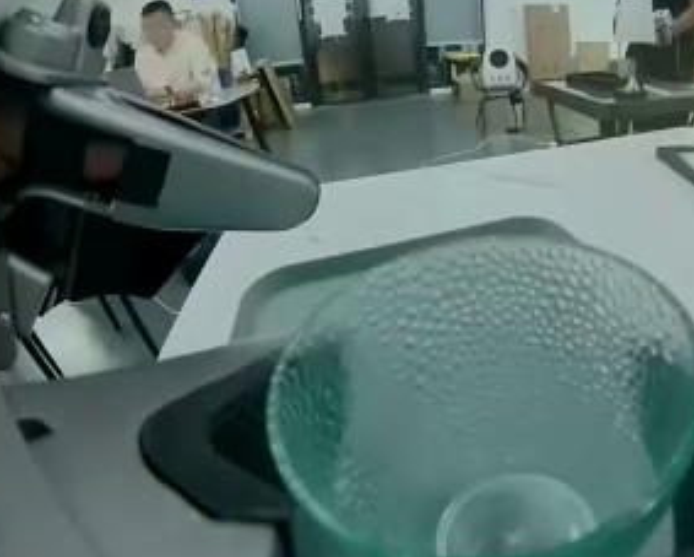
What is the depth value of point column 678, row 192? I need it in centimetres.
about 26.8cm

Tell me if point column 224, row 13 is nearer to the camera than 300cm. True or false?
false

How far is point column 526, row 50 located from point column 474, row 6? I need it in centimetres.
about 100.7cm

